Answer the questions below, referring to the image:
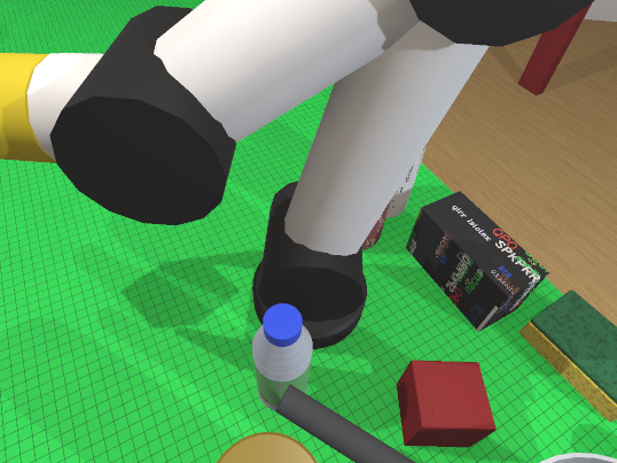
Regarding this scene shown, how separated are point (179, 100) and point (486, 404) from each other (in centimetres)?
34.2

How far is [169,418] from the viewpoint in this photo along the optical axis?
397 millimetres

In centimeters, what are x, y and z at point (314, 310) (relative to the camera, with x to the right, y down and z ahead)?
(0.6, 7.7, 40.1)

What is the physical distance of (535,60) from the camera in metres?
1.990

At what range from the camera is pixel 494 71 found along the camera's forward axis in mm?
2187

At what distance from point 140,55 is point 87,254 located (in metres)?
0.364

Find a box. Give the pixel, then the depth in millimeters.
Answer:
(473, 260), 437 millimeters

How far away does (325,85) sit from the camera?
0.233 meters

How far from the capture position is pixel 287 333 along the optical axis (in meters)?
0.306

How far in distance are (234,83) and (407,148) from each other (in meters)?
0.118

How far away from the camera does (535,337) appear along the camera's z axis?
0.454 m

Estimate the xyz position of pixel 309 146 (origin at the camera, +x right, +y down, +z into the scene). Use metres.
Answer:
(0.001, -0.139, 0.666)

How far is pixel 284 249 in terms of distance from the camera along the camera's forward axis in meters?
0.362

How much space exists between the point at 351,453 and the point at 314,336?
14.6 cm

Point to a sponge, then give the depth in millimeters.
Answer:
(594, 356), 424 millimeters

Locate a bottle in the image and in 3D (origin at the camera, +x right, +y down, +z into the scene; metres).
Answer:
[281, 354], at (-0.021, 0.095, 0.320)

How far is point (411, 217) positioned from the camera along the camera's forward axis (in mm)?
579
